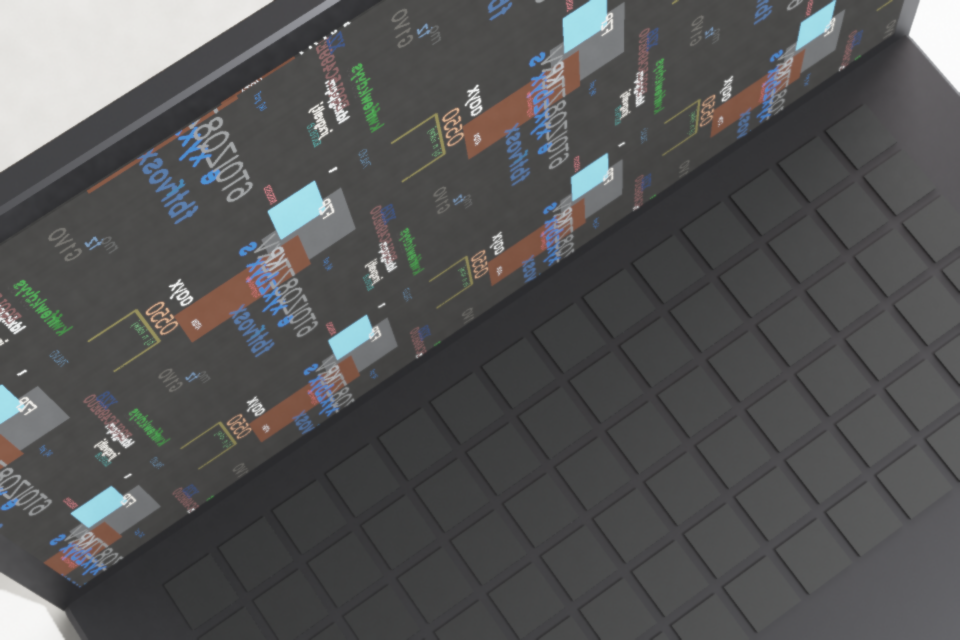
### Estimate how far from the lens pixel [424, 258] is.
42 centimeters

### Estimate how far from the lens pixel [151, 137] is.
30 centimeters

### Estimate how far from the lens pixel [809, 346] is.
48 centimeters

